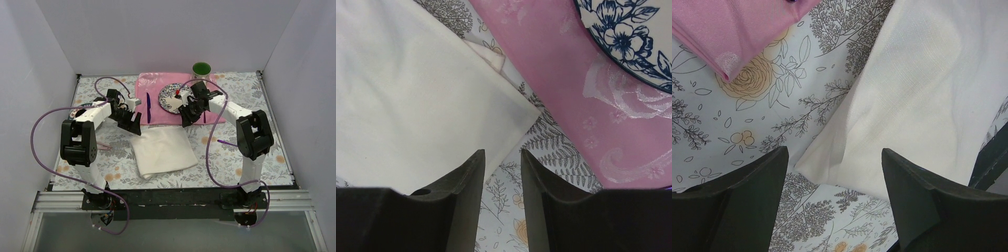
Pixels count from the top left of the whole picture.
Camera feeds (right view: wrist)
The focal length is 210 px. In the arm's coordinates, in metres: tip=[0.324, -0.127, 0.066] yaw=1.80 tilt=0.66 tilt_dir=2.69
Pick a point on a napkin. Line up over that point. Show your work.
Napkin: at (924, 89)
Going straight down, the gripper lands at: (811, 129)
Gap right in the image ~ 0.103 m
Gap up in the image ~ 0.035 m
Image right, in the arm's axes = (cos(yaw), sin(yaw)) = (cos(1.80), sin(1.80)) = (-0.227, 0.974)
Image up, in the arm's axes = (-sin(yaw), cos(yaw)) = (-0.974, -0.227)
Move = gap right * image right + gap up * image up = 0.103 * (-0.227, 0.974) + 0.035 * (-0.974, -0.227) = (-0.057, 0.092) m
Target = tip + move = (0.324, -0.127) + (-0.057, 0.092) = (0.267, -0.035) m
Length of the move = sqrt((-0.057)**2 + 0.092**2) = 0.108 m
Already lined up (within 0.02 m)? 0.108 >= 0.02, so no
